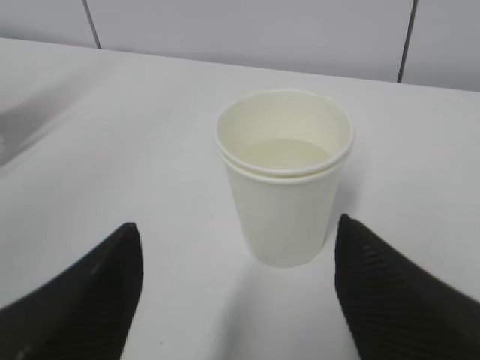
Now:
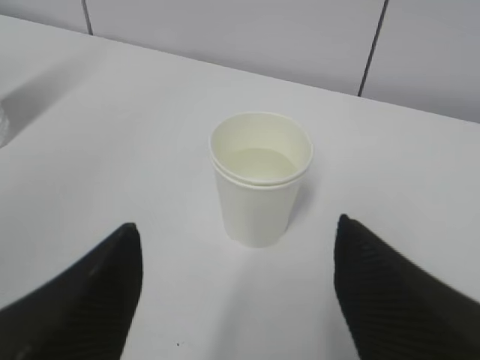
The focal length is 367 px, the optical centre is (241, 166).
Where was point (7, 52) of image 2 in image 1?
[12, 72]
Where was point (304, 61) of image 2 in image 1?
[330, 50]
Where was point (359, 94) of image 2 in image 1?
[398, 82]
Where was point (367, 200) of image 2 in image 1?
[426, 199]
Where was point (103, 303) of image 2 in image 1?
on the gripper
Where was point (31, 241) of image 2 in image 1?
[15, 270]
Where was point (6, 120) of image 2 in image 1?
[0, 137]
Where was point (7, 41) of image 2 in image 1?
[12, 62]
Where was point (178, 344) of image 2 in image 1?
out of view
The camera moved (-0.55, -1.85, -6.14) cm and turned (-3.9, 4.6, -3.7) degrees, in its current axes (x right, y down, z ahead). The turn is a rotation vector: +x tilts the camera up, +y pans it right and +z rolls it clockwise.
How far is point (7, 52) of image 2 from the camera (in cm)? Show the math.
Same point in image 1: (12, 72)
Lens distortion: small
Corrected for the turn = (12, 72) rotated by (3.9, -4.6, 3.7) degrees = (-29, 22)
Shift in x = -29 − 7 = -36 px
Pixels from centre = -29 − 241 = -270 px
Depth = (focal length × move right − pixels from centre × move ahead) ÷ shift = (367 × (-0.55) − (-270) × (-6.14)) ÷ (-36) = (-201.85 − 1657.8) ÷ (-36) = -1859.65 ÷ (-36) = 51.7 cm
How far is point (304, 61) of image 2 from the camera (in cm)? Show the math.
Same point in image 1: (330, 50)
Lens distortion: small
Corrected for the turn = (330, 50) rotated by (3.9, -4.6, 3.7) degrees = (309, 29)
Shift in y = 29 − 61 = -32 px
Pixels from centre = 29 − 166 = -137 px
Depth = (focal length × move down − pixels from centre × move ahead) ÷ shift = (367 × (-1.85) − (-137) × (-6.14)) ÷ (-32) = (-678.95 − 841.18) ÷ (-32) = -1520.13 ÷ (-32) = 47.5 cm
